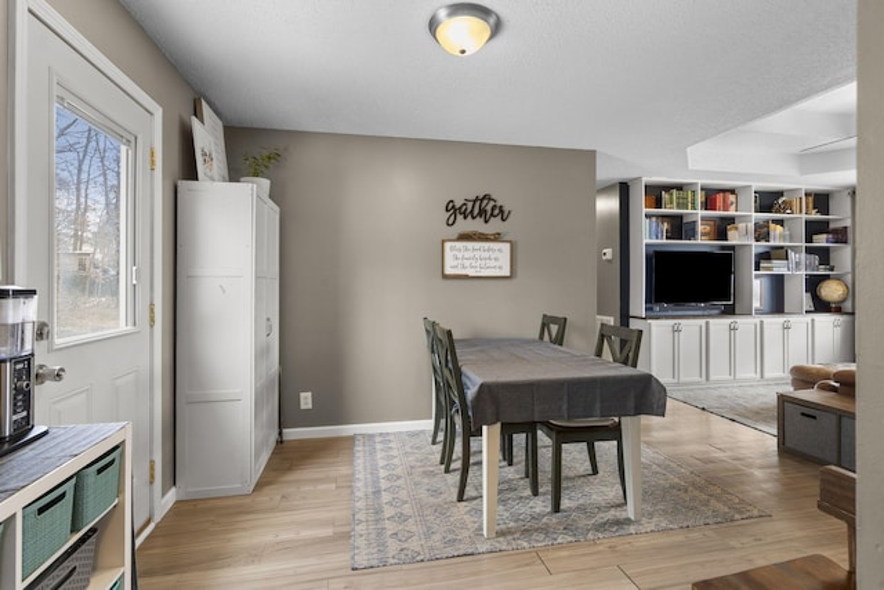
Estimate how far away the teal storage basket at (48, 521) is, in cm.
99.8
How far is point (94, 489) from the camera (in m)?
1.170
